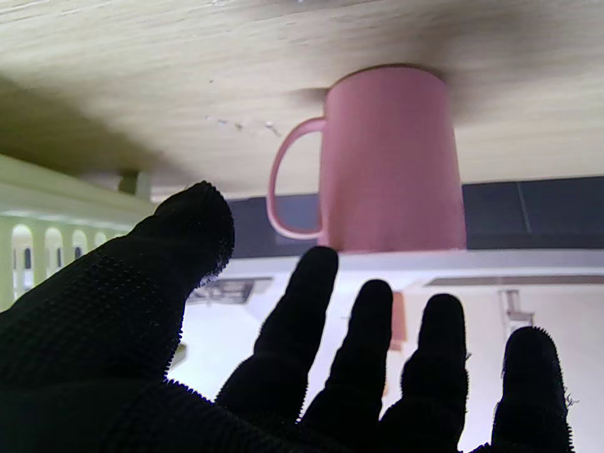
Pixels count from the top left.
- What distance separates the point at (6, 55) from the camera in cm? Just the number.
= 16.0
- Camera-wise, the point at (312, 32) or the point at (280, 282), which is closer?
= point at (312, 32)
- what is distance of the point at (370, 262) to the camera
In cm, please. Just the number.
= 50.7
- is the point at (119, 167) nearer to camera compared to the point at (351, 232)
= No
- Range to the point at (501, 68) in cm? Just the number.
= 16.2
